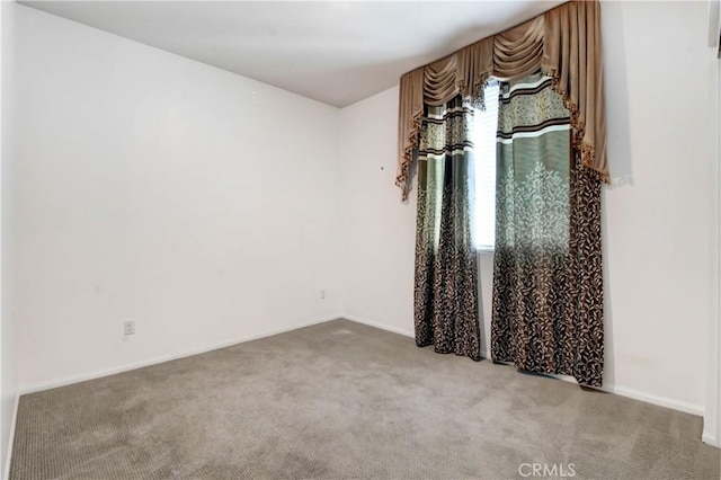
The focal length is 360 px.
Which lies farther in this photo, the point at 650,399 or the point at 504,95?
the point at 504,95

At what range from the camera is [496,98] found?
293 cm

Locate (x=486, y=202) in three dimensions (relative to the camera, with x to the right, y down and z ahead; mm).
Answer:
(1048, -315, 3018)

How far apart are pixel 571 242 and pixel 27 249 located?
3562 millimetres

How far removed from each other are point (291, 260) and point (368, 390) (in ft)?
6.10

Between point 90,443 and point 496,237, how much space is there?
9.13 ft

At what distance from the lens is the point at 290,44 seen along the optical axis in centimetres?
285

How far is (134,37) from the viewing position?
2744 millimetres

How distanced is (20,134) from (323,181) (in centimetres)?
256

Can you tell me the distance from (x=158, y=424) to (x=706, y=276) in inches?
122

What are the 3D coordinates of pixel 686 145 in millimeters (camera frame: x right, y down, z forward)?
(1853, -535, 2055)

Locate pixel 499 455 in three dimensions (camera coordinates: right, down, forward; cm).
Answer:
(65, 100, 168)

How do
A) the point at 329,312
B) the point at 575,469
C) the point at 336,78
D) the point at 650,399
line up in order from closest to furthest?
the point at 575,469 → the point at 650,399 → the point at 336,78 → the point at 329,312

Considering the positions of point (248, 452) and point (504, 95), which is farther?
point (504, 95)

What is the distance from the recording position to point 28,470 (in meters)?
1.56

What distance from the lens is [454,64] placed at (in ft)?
9.78

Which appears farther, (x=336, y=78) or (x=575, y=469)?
(x=336, y=78)

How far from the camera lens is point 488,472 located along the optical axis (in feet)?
5.13

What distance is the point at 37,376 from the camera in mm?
2381

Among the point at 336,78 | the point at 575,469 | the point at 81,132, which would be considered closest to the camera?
the point at 575,469

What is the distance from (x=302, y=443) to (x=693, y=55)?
117 inches

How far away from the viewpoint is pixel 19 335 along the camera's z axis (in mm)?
2307

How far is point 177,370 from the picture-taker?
8.95 ft
